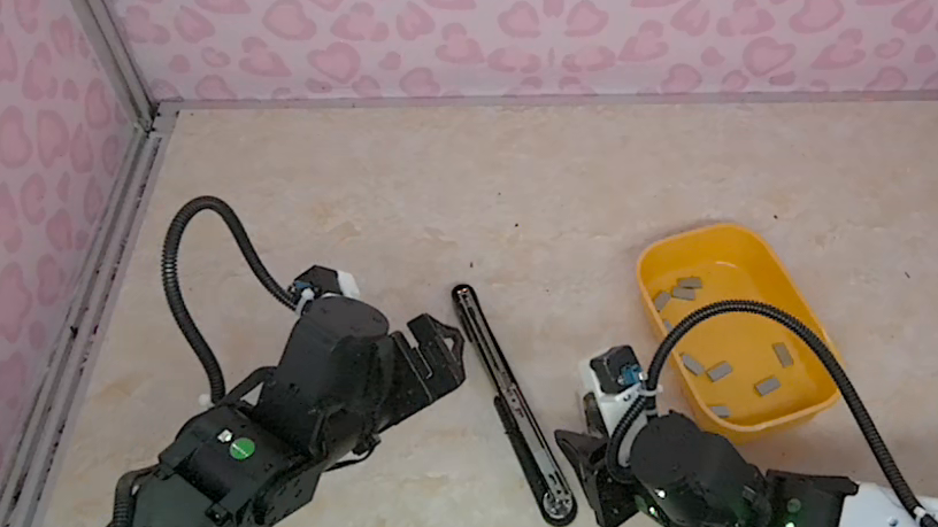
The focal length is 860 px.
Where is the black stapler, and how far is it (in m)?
(552, 494), 0.853 m
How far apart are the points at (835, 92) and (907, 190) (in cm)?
20.0
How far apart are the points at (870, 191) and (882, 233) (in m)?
0.069
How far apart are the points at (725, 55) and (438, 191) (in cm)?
45.1
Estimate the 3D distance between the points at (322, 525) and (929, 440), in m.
0.641
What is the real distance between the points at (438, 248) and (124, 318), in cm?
38.2
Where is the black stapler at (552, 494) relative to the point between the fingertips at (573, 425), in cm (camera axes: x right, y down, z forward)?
-1.7, 8.1, 4.4
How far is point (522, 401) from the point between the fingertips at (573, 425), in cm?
12.9
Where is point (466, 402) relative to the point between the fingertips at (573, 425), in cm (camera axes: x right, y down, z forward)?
-10.8, 1.4, 13.6
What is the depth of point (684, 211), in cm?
111.3
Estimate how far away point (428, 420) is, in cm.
93.3
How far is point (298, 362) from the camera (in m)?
0.583
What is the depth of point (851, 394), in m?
0.613
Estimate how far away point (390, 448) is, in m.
0.916
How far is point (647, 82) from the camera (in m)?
1.251
